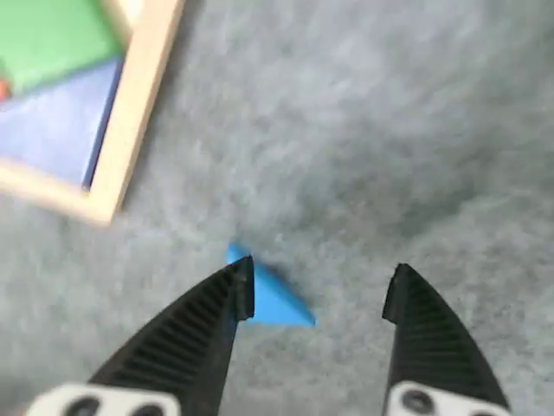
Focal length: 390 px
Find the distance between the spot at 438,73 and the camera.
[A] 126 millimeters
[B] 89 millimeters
[A] 126 millimeters
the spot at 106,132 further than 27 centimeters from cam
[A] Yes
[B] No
[B] No
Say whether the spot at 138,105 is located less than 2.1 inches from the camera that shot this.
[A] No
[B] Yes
[A] No
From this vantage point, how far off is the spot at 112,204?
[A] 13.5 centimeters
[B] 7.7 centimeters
[A] 13.5 centimeters
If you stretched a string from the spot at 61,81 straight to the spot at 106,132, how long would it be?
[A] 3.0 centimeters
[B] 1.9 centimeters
[B] 1.9 centimeters
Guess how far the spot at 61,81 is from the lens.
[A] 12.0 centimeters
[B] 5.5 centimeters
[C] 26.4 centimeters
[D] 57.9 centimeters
[A] 12.0 centimeters
